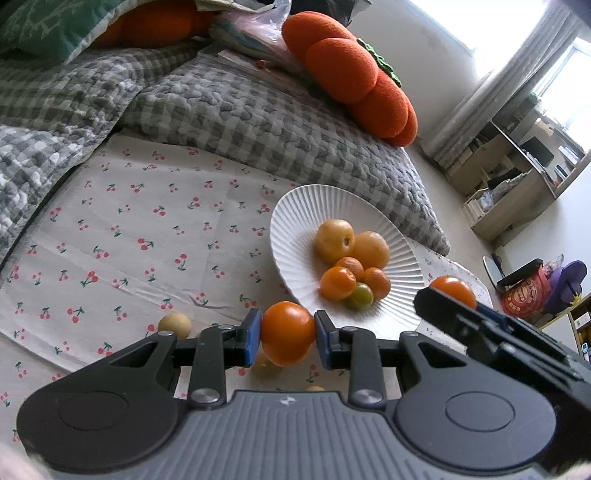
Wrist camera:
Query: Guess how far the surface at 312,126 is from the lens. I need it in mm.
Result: ~392 millimetres
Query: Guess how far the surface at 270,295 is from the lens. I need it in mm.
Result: ~278 millimetres
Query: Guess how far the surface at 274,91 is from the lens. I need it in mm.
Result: ~417 millimetres
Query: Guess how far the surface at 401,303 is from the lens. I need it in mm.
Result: ~309 millimetres
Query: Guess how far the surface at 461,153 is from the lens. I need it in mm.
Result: ~1945 millimetres
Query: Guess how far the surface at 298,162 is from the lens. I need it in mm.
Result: ~376 millimetres
